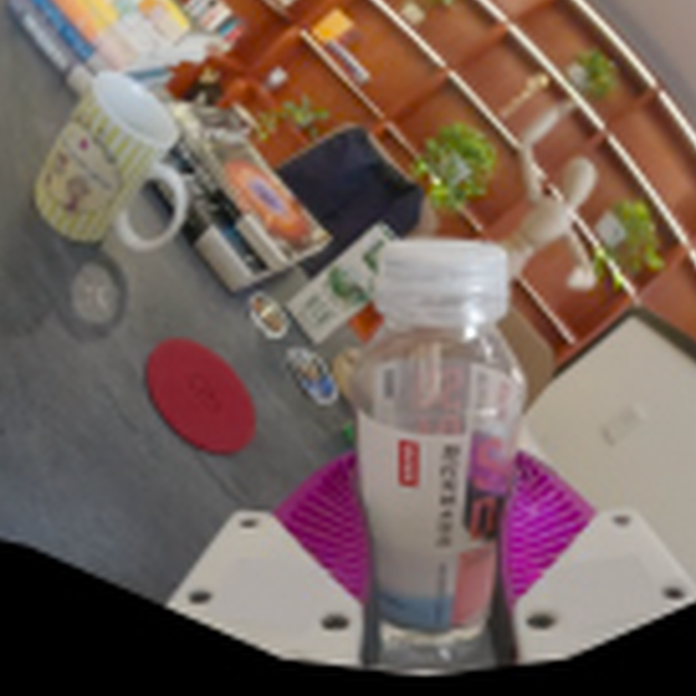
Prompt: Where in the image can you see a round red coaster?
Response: (x=202, y=391)

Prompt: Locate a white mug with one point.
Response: (x=130, y=186)

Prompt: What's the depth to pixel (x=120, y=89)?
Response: Roughly 24.7 cm.

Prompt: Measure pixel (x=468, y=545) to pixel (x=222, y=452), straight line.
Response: Roughly 20.1 cm.

